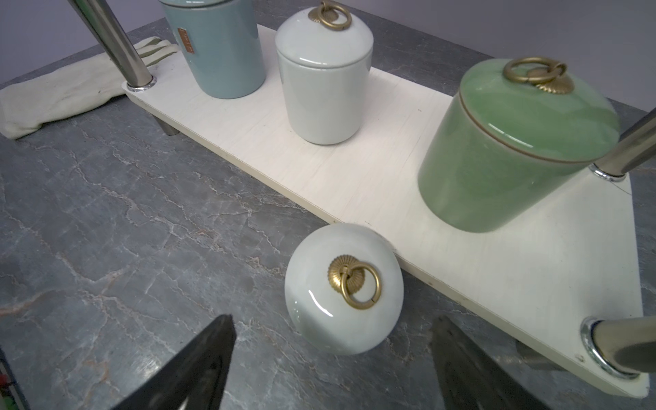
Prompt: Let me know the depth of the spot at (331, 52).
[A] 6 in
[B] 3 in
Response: A

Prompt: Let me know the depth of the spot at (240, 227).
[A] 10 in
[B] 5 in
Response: A

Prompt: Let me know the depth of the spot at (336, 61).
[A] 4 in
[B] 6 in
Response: B

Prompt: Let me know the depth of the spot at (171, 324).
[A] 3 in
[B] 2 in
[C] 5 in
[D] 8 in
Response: D

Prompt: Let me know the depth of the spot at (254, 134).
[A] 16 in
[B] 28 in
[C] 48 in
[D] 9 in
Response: D

